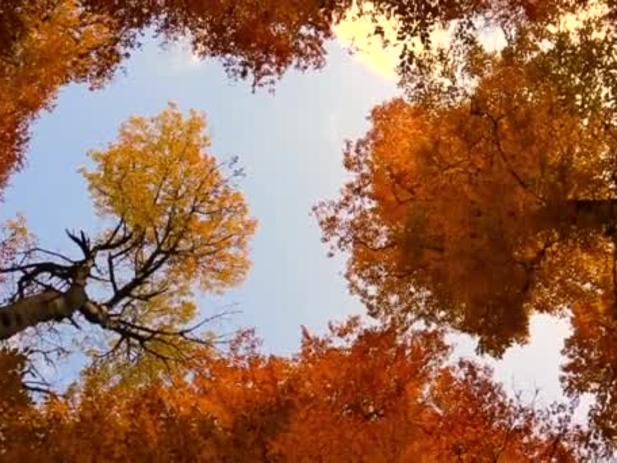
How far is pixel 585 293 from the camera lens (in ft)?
41.6

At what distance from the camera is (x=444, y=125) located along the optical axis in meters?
11.4

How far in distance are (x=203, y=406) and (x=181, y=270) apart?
175 inches

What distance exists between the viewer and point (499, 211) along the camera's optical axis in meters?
9.32

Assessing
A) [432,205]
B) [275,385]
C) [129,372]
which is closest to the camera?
[432,205]

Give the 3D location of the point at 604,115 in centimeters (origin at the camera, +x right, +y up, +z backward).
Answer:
(327, 128, -928)

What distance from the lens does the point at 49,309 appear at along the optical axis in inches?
473

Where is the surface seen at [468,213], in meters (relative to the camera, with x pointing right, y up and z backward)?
(1.90, 0.22, -9.97)

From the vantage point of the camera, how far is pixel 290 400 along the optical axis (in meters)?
12.3

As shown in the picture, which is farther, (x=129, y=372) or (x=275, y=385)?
(x=129, y=372)

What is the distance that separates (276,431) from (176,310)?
21.9 feet

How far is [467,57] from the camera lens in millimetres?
11108

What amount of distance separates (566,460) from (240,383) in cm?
541

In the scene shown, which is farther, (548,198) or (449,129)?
(449,129)

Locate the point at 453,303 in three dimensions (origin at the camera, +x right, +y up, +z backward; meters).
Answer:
(1.97, -0.98, -11.46)

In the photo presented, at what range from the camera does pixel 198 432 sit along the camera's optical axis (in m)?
10.0

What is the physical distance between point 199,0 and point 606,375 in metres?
7.24

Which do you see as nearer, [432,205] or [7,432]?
[7,432]

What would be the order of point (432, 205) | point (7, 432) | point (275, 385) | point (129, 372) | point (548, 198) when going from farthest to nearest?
point (129, 372)
point (275, 385)
point (432, 205)
point (548, 198)
point (7, 432)

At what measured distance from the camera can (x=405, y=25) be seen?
405 inches

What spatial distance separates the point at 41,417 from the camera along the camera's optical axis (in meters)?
9.24

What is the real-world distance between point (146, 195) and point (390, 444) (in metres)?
7.43

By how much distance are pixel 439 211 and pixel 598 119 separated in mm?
2305
